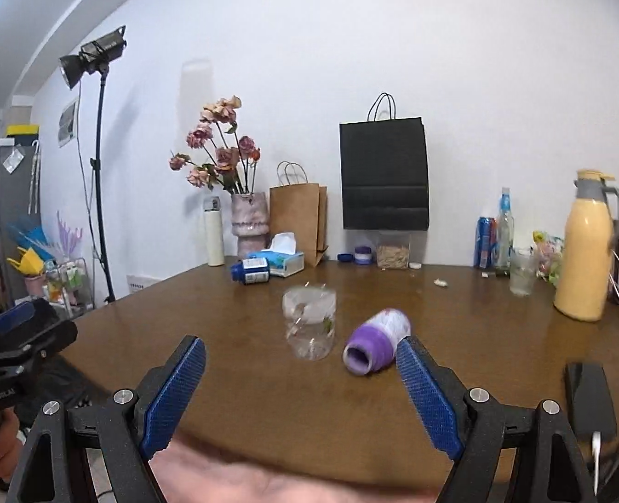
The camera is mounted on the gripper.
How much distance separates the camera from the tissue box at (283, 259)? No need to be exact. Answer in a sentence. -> From the viewpoint of this photo, the tissue box at (283, 259) is 77 cm away.
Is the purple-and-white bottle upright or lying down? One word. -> Lying
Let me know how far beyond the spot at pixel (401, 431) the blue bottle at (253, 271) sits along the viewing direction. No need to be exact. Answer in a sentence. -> The range offset of the blue bottle at (253, 271) beyond the spot at pixel (401, 431) is 48 cm.
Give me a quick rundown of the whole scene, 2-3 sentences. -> Brown table against a white wall, with a clear container and some bottles in the open and bags, flowers and a jug toward the back and right. A studio-style light stands on the left near some colorful odds and ends. Two gripper fingers with blue pads reach in from the bottom, both empty.
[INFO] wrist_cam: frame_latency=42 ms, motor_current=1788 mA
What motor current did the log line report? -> 1788 mA
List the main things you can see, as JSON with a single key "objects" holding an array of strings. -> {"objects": ["brown table", "vase with pink flowers", "brown paper bag", "black paper bag", "tissue box", "white and purple bottle", "clear plastic container", "yellow jug", "blue can", "glass bottle", "light on a stand", "gripper fingers with blue pads"]}
